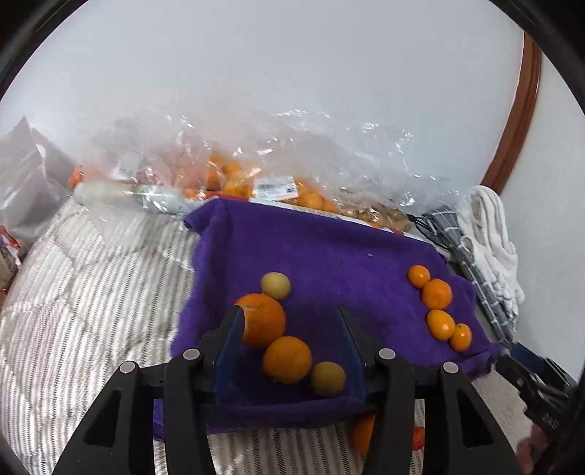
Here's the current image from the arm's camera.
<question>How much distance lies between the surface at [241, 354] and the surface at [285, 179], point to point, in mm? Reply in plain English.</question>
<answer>Measured point to point, the surface at [241, 354] and the surface at [285, 179] are 238 mm apart.</answer>
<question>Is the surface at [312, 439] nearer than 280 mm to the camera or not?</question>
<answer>yes</answer>
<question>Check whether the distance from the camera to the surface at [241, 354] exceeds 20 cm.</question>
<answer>no</answer>
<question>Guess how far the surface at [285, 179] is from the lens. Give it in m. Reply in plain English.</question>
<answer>From where the picture was taken, the surface at [285, 179] is about 0.306 m away.</answer>
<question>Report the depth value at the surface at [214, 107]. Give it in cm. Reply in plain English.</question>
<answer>The surface at [214, 107] has a depth from the camera of 28.5 cm.</answer>
